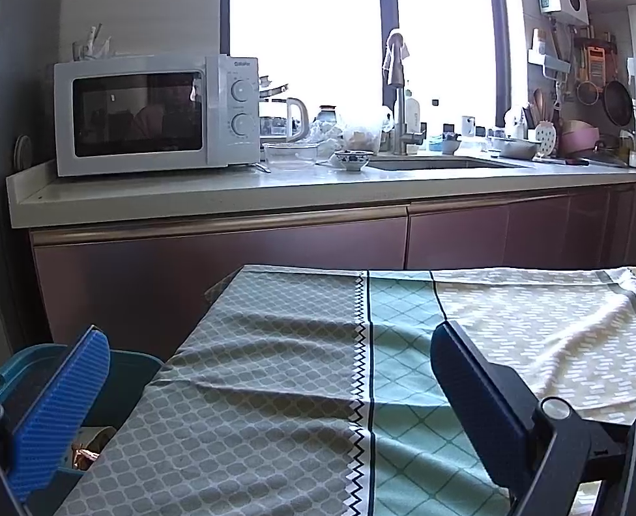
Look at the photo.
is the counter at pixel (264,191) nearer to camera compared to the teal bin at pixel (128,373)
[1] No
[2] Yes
[1] No

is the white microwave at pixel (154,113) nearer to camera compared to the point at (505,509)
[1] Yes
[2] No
[2] No

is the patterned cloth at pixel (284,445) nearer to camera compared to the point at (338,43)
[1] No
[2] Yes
[2] Yes

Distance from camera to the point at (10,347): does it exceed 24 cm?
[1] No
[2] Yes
[2] Yes

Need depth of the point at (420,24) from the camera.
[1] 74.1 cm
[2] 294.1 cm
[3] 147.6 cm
[3] 147.6 cm

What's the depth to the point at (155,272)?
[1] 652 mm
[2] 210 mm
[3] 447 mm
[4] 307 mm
[1] 652 mm

